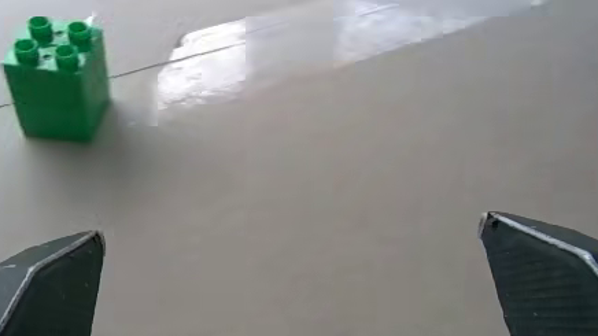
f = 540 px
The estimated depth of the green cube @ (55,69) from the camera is 8.4 inches.
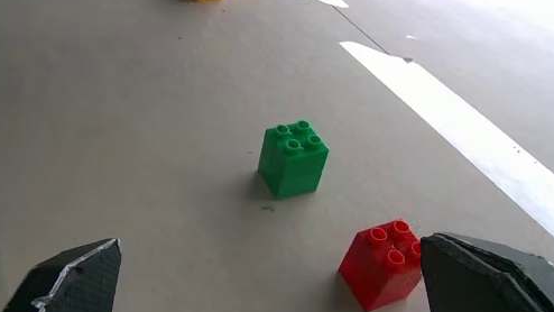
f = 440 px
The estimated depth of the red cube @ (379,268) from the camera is 8.7 inches.
